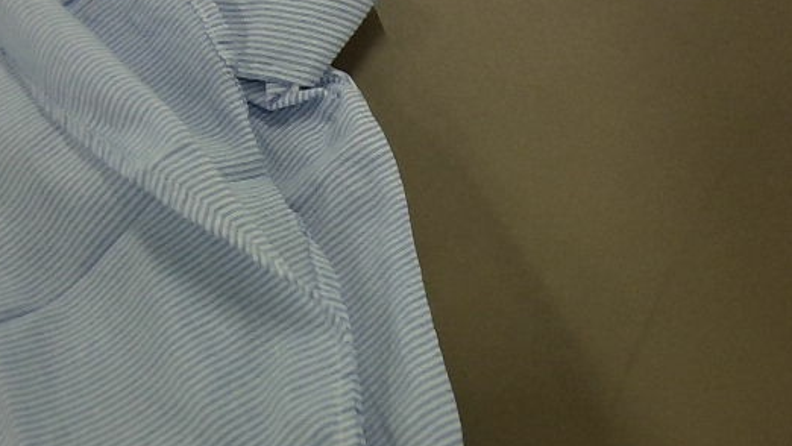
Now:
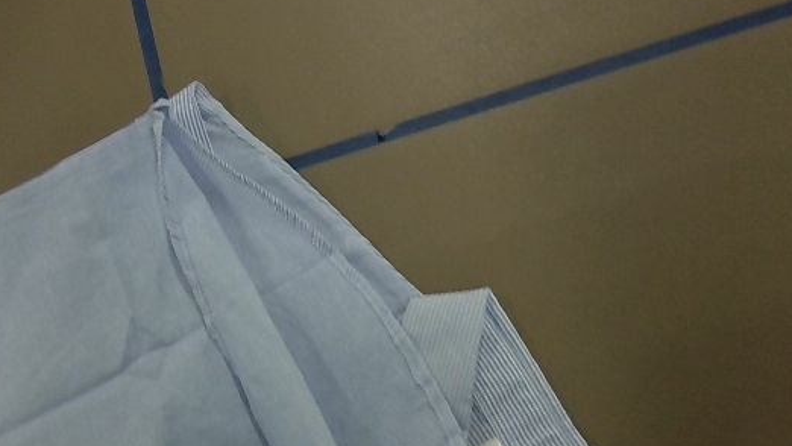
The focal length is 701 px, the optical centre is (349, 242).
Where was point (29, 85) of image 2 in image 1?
out of view
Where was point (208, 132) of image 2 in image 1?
out of view
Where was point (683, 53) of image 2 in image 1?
out of view
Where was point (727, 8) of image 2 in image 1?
out of view
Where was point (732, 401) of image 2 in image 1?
out of view
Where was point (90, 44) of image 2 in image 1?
out of view
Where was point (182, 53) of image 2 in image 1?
out of view
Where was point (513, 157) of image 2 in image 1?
out of view
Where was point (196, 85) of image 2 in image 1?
out of view
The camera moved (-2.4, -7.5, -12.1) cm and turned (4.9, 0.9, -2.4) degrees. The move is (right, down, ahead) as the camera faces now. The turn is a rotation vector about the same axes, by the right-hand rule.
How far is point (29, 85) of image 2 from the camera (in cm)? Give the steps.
In image 1: out of view, so can't triangulate
Estimated depth ≈ 47.1 cm
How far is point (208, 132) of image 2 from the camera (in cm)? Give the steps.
In image 1: out of view, so can't triangulate
Estimated depth ≈ 43.4 cm
